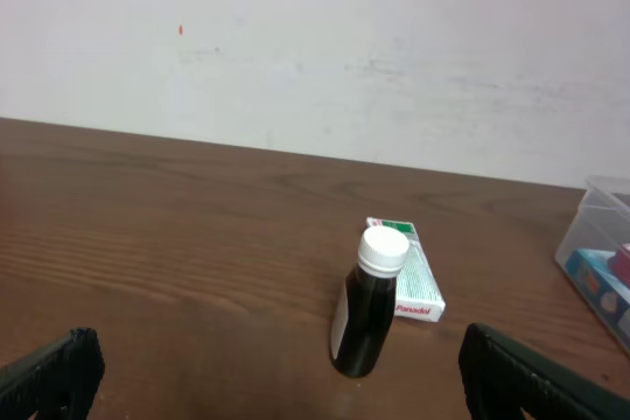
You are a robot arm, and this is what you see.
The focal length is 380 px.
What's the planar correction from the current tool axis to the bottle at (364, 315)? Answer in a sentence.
The in-plane displacement from the gripper axis to the bottle at (364, 315) amounts to 6.0 cm to the right and 9.8 cm down.
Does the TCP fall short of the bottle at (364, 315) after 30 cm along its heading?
no
